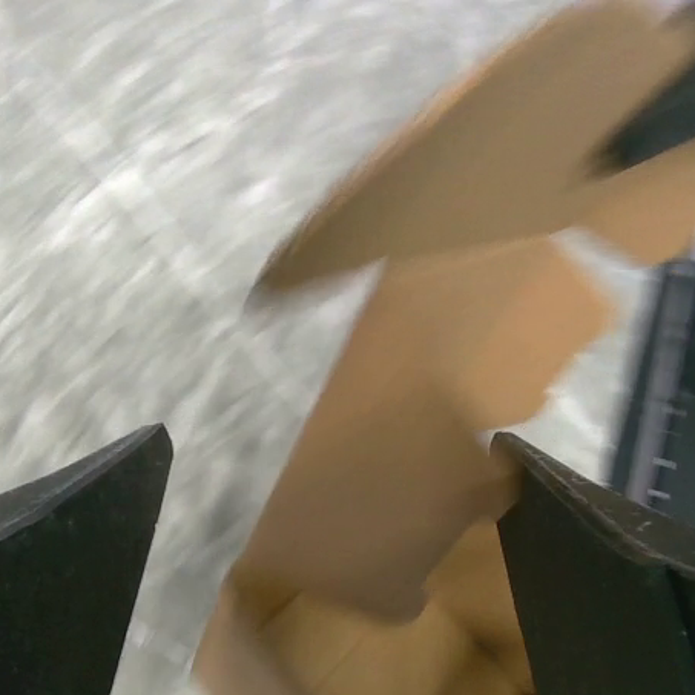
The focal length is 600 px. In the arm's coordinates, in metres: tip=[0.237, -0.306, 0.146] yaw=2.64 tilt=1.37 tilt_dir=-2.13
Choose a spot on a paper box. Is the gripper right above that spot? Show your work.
Paper box: pixel (364, 651)
Where the gripper would land: (257, 547)
Gap right in the image ≈ 0.048 m
Gap up in the image ≈ -0.041 m
Image right, in the arm's axes = (cos(yaw), sin(yaw)) = (cos(2.64), sin(2.64)) = (-0.877, 0.481)
Image up, in the arm's axes = (-sin(yaw), cos(yaw)) = (-0.481, -0.877)
Move = gap right × image right + gap up × image up = 0.048 × (-0.877, 0.481) + (-0.041) × (-0.481, -0.877) = (-0.022, 0.059) m
New position = tip + move = (0.237, -0.306) + (-0.022, 0.059) = (0.215, -0.247) m
Distance to move = √((-0.022)² + 0.059²) = 0.063 m
Lined up (within 0.02 m)? 0.063 ≥ 0.02, so no
